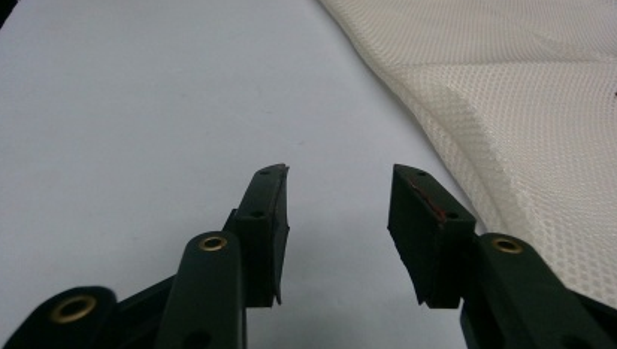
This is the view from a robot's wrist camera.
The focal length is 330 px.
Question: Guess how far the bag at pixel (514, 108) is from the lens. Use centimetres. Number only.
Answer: 20.3

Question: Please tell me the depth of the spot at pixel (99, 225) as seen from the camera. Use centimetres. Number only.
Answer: 13.5

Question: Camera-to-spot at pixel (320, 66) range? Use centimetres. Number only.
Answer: 23.3

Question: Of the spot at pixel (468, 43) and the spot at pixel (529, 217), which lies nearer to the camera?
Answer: spot at pixel (529, 217)

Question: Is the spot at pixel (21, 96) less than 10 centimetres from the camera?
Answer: No

